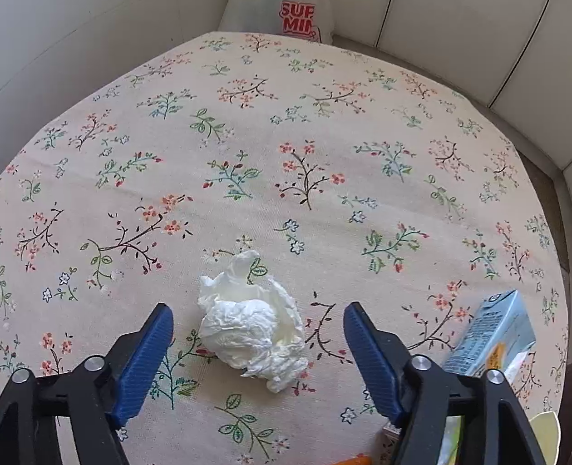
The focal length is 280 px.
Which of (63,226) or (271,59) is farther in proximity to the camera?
(271,59)

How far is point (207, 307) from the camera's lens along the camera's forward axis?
0.128 meters

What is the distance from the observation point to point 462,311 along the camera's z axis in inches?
6.49

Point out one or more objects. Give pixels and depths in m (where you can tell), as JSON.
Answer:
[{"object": "crumpled white tissue", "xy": [254, 330], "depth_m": 0.119}, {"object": "light blue carton", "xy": [491, 336], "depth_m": 0.123}, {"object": "pale paper cup", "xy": [544, 437]}]

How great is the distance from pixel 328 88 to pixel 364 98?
0.125 ft

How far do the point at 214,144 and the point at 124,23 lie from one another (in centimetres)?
40.6

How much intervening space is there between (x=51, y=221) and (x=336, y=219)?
0.212 metres

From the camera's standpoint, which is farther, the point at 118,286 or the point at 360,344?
the point at 118,286

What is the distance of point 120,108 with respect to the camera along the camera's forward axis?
0.726 ft

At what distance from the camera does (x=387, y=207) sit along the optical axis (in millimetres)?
195

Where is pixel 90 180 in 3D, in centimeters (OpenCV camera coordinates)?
(-15.2, -4.2, 17.8)

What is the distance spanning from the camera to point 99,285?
0.474 feet

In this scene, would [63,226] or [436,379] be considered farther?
[63,226]

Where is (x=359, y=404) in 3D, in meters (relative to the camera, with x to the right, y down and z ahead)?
(0.044, 0.097, 0.133)

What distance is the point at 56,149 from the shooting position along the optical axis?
19.0cm

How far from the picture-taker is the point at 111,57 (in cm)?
35.8

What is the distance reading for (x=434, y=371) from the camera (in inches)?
2.74

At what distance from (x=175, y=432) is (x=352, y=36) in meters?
0.945
